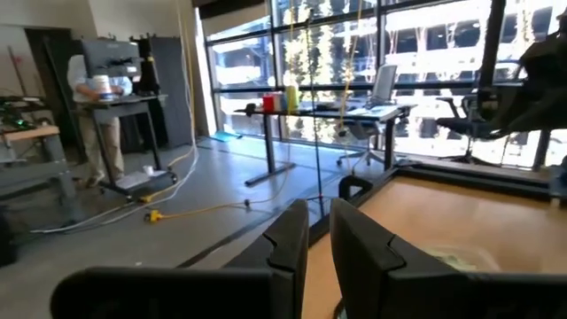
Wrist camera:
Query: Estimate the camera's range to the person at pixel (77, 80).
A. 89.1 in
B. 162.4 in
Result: A
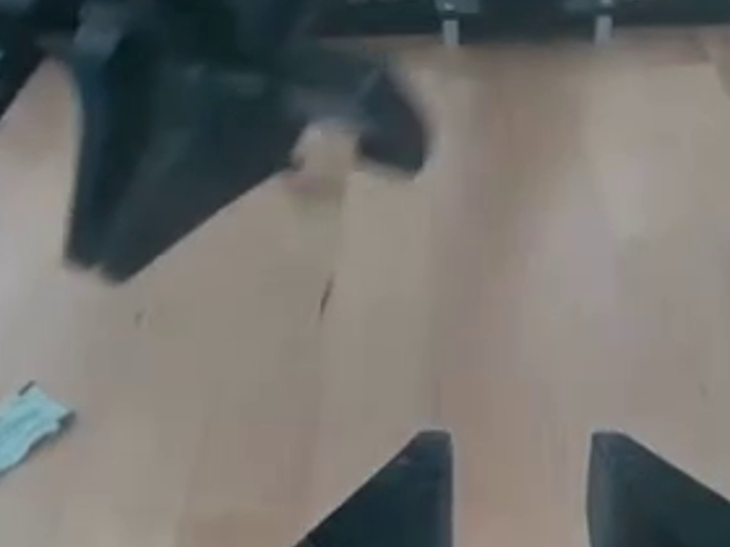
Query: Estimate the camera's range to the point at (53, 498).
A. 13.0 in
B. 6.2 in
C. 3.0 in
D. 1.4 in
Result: A
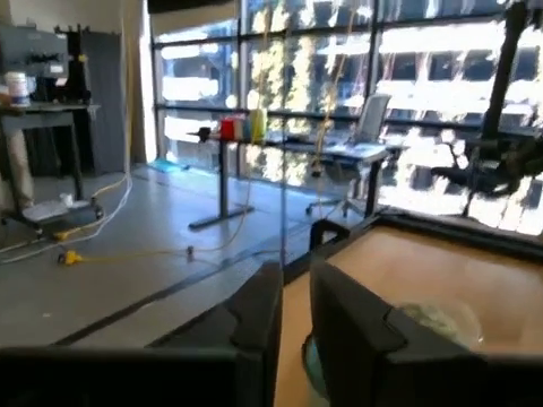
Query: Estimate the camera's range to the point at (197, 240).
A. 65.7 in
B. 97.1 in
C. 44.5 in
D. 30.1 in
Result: B
